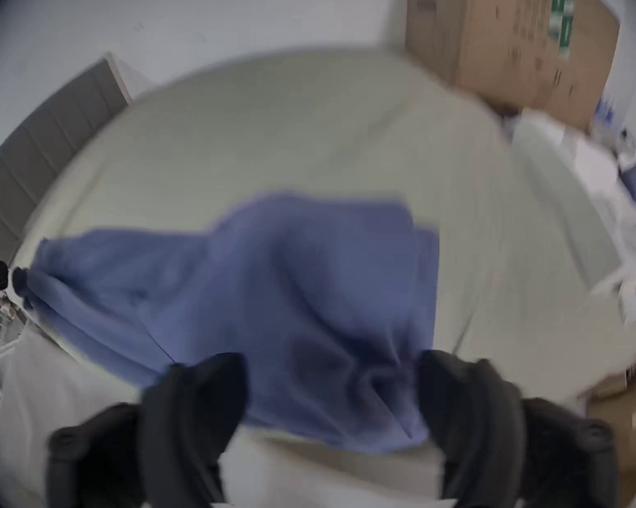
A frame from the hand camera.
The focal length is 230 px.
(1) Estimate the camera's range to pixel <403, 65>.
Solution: Around 54.4 cm.
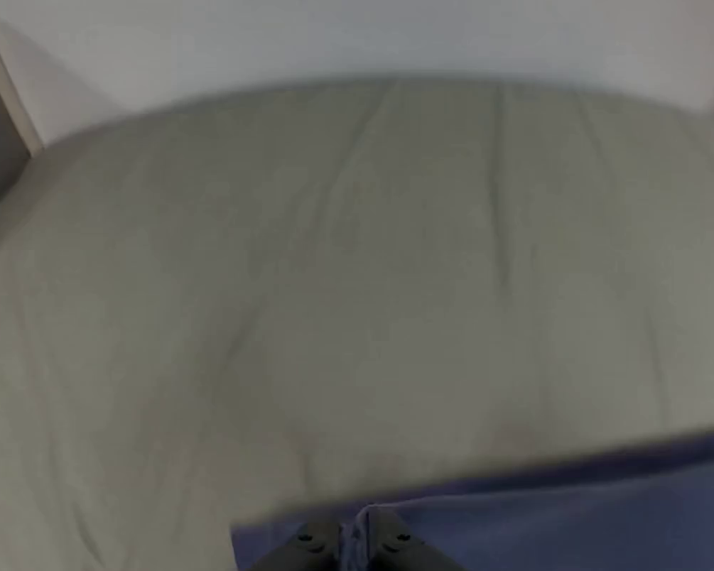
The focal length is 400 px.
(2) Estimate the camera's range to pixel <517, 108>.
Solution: Around 46.0 cm.
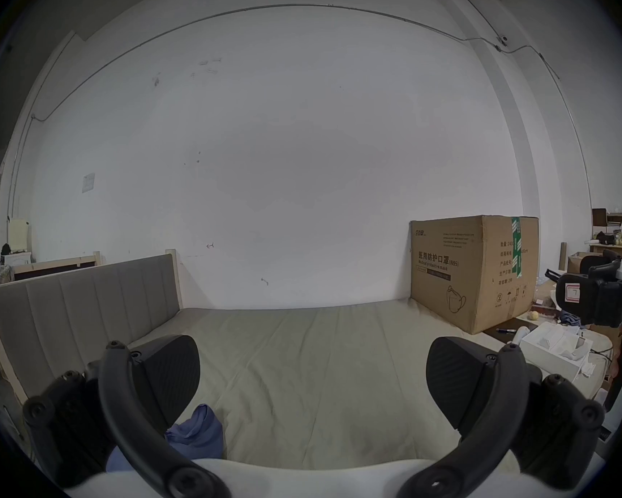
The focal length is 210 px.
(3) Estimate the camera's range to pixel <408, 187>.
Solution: Around 119.8 cm.
